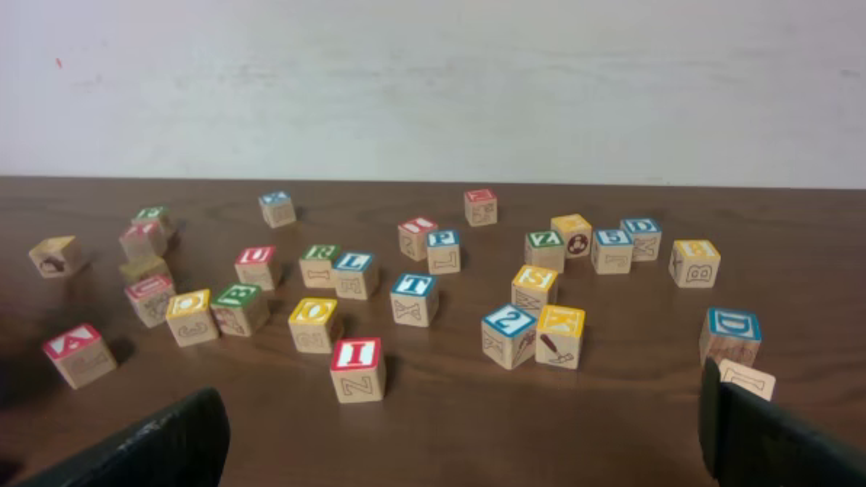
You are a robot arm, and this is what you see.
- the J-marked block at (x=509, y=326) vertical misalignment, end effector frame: Down 10.4 centimeters.
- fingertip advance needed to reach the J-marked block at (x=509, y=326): 20.3 centimeters.
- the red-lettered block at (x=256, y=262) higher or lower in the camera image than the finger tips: Higher.
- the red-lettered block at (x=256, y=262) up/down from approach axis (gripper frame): Down 10.3 centimeters.
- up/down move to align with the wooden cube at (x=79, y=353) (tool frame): Down 12.5 centimeters.
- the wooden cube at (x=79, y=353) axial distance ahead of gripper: 19.7 centimeters.
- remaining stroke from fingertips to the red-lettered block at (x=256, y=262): 30.4 centimeters.
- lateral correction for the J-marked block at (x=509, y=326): Right.
